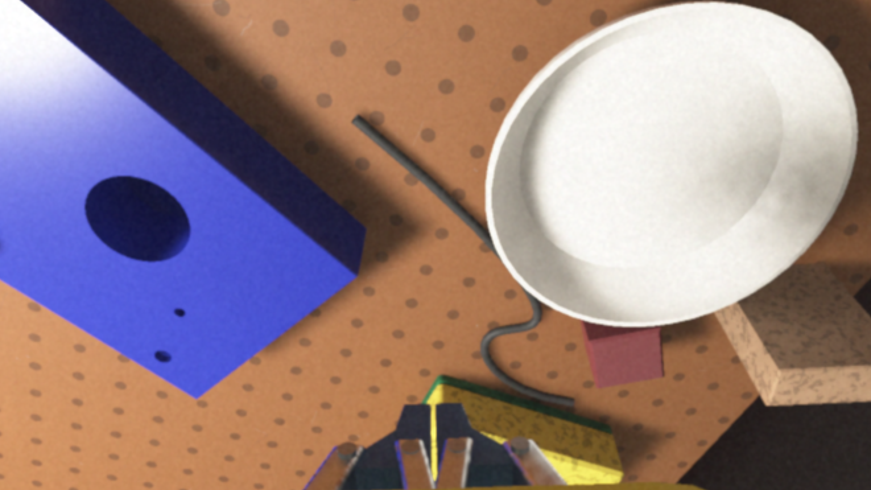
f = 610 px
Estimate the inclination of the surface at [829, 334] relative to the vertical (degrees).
0
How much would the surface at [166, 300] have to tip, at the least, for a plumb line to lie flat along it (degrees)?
90
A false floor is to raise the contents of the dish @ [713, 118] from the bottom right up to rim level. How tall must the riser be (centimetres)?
2.3
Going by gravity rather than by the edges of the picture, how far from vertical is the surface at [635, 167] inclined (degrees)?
90
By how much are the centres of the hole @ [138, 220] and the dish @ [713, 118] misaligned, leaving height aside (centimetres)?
19.6
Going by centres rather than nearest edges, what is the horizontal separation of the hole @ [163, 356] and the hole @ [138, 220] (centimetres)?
7.0
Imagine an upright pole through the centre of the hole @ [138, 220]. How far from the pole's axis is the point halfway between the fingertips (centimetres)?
11.1
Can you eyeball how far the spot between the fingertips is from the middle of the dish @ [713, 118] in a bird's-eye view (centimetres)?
8.8
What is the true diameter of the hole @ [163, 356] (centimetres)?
0.7
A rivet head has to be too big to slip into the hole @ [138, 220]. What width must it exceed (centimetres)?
3.8
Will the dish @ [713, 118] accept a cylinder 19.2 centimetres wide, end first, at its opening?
No
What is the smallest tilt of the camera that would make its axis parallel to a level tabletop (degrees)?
56
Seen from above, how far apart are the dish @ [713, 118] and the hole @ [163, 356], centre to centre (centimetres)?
21.9
